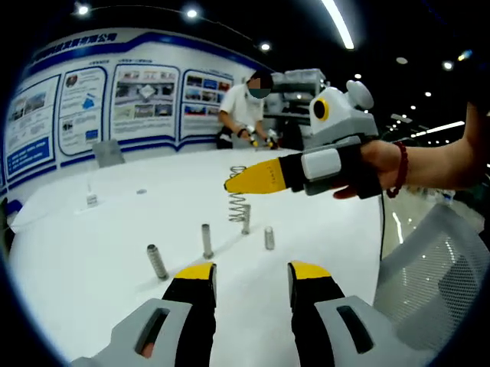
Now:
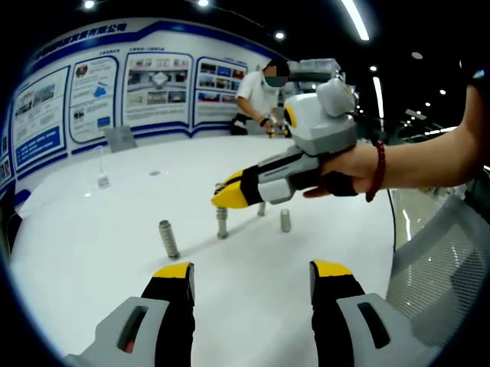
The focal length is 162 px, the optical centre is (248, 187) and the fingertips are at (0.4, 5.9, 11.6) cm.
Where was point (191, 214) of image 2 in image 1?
[178, 235]
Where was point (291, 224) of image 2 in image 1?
[275, 242]
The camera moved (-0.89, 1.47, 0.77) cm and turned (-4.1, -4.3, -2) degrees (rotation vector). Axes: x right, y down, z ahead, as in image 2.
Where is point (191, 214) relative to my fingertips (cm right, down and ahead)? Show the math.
Match in image 1: (178, 235)
Lens distortion: small
Without the rotation = (178, 235) rotated by (4.1, 4.3, 2) degrees = (192, 219)
Disparity in y = 219 - 214 = 5 px, too small to triangulate
Depth by eye ~ 28.0 cm
Right of the camera ~ -10.4 cm
Down from the camera ~ 5.0 cm
From the fingertips = (right, down, depth) - fingertips = (-10.4, 5.0, 28.0) - (0.4, 5.9, 11.6) = (-10.8, -0.9, 16.4) cm
Is that point where the fingertips would close? no
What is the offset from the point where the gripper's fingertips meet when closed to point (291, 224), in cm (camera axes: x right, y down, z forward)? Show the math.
Match in image 1: (275, 242)
Lens distortion: small
Without the rotation = (275, 242) rotated by (4.1, 4.3, 2) degrees = (285, 231)
Disparity in y = 231 - 224 = 7 px, too small to triangulate
Depth by eye ~ 27.3 cm
Right of the camera ~ 7.5 cm
Down from the camera ~ 6.6 cm
From the fingertips = (right, down, depth) - fingertips = (7.5, 6.6, 27.3) - (0.4, 5.9, 11.6) = (7.1, 0.7, 15.7) cm
Is that point where the fingertips would close? no
